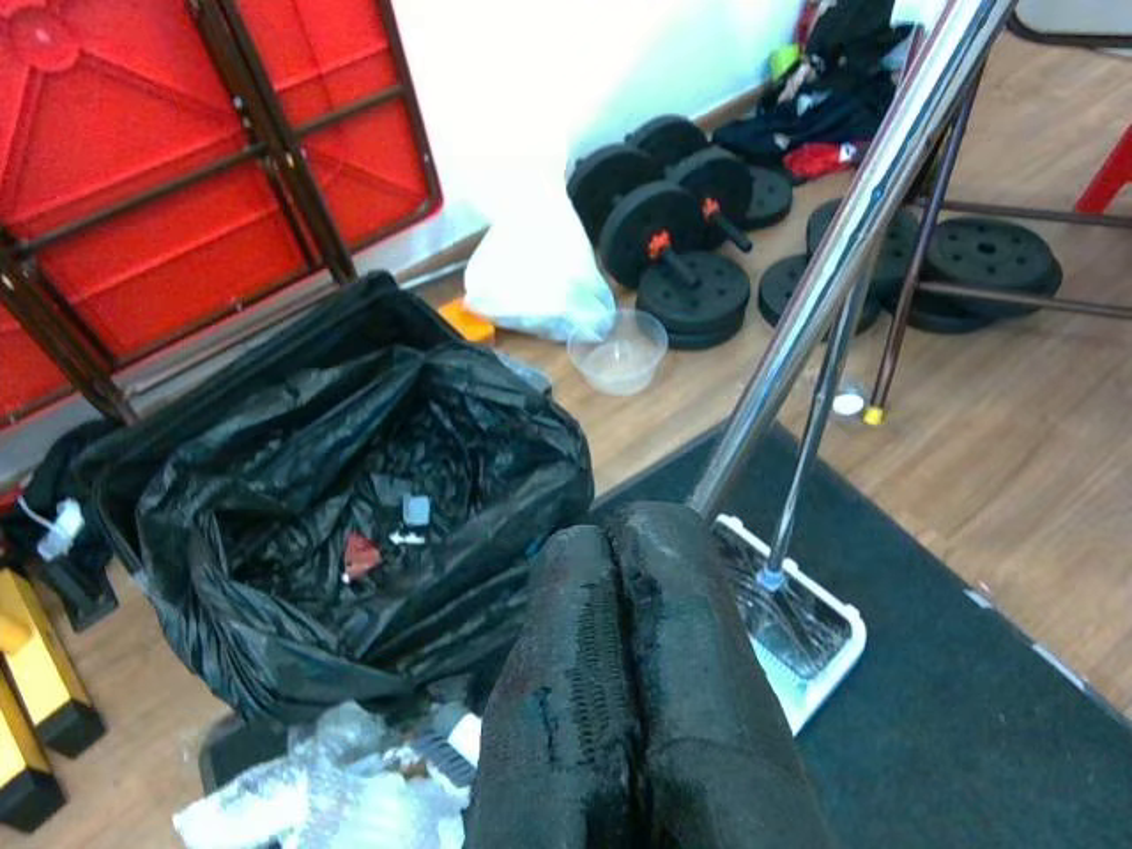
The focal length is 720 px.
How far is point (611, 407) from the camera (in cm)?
112.2
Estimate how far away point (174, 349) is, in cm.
102.8
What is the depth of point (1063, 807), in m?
0.73
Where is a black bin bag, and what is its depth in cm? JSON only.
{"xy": [234, 499], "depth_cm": 82.0}
